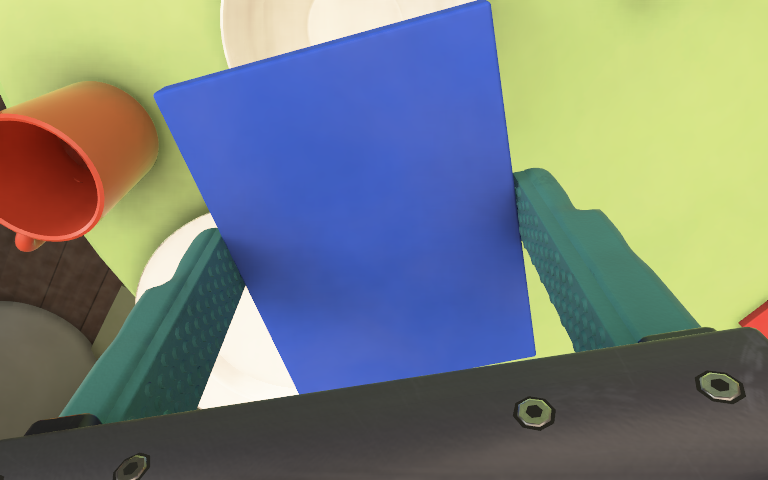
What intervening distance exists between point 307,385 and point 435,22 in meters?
0.126

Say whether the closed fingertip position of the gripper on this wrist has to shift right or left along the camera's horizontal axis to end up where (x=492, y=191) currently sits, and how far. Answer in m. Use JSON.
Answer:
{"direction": "right", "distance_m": 0.034}

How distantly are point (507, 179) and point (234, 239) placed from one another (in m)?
0.081

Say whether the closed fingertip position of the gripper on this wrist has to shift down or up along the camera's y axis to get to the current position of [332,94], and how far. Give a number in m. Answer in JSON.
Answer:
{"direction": "up", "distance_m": 0.033}

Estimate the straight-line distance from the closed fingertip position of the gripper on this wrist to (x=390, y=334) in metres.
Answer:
0.038

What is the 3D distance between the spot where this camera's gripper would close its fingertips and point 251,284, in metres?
0.042

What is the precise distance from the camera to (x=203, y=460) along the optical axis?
0.200 feet

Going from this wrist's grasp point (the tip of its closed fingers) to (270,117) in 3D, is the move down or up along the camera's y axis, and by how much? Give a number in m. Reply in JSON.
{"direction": "up", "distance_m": 0.028}

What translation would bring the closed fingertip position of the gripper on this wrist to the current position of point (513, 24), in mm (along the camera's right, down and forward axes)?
(94, -146, 190)

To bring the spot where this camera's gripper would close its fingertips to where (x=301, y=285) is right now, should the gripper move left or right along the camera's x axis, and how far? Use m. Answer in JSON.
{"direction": "left", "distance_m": 0.022}

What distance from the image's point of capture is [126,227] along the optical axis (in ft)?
1.388

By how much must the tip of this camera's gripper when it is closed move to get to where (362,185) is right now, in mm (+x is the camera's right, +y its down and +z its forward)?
(-3, -11, -16)

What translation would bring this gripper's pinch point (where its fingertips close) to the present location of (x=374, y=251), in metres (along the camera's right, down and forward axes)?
(0.001, 0.007, -0.005)

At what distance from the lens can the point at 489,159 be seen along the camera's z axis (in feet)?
0.437

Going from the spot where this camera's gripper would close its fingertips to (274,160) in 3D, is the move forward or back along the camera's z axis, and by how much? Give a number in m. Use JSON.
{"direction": "back", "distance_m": 0.020}

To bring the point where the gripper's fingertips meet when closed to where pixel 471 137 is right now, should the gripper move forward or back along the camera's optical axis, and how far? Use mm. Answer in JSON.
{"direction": "back", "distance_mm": 23}

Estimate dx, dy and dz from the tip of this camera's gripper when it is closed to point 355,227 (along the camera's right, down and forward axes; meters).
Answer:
(-0.005, 0.000, -0.009)

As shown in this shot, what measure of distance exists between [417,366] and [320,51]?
10.8 centimetres

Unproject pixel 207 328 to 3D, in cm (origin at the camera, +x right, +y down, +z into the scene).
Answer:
(-4.6, 2.3, 12.7)

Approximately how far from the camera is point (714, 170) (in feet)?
1.306
